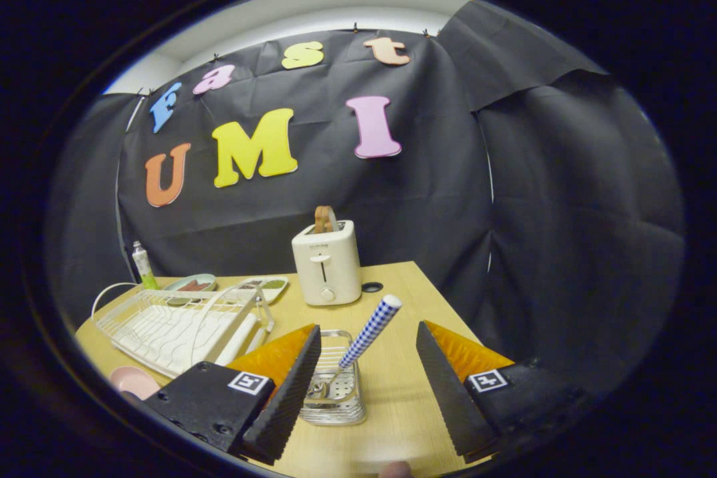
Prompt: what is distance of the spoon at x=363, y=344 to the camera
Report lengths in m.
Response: I'd say 0.135 m.

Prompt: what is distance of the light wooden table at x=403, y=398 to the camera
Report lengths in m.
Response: I'd say 0.168 m.

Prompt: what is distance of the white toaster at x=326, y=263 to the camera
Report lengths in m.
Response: I'd say 0.390 m.

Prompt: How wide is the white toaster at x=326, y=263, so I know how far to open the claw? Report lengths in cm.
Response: I'd put it at 12.3 cm.

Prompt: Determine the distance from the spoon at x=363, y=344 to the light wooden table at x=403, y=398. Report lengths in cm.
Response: The distance is about 12.0 cm.

